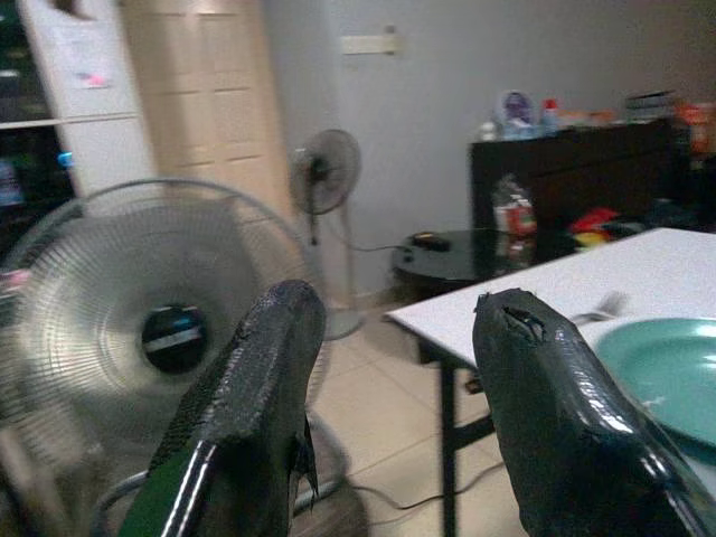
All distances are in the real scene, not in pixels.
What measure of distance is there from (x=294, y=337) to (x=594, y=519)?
5.0 cm

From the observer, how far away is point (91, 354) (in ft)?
1.619

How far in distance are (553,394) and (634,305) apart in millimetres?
642

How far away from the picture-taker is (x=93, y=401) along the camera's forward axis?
488mm

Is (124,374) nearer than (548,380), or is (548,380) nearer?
(548,380)

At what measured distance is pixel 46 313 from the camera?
48.2 cm

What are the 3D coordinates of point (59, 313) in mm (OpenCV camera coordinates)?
(-325, 49, 487)

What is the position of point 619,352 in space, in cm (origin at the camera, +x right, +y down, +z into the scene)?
(26.6, 8.8, 47.1)

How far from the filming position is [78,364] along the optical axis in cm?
48.7

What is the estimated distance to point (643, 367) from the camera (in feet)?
1.502

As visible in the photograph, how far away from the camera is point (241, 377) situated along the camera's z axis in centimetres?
6.6

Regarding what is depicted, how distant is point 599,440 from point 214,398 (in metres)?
0.051

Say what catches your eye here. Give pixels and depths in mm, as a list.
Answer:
- large standing fan [144,326]: 513 mm

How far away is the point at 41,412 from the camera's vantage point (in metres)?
0.476

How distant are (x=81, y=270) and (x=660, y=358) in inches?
24.41

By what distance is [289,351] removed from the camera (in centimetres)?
7.1

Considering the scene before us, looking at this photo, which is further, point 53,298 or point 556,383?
point 53,298

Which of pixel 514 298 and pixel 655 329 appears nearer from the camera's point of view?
pixel 514 298
